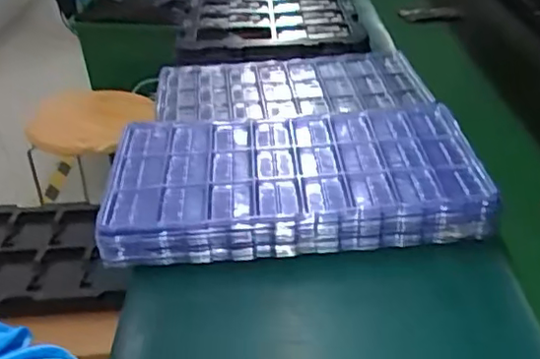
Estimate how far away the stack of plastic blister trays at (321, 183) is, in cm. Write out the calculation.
Edge pixels: (98, 211), (495, 185)
True span: about 43.9 cm
Span in pixels = sqrt((495 - 98)^2 + (211 - 185)^2) = 398 px
Focal length: about 620 px
Distance from the camera = focal length * true span / span in pixels = 620 * 43.9 / 398 = 68.4 cm
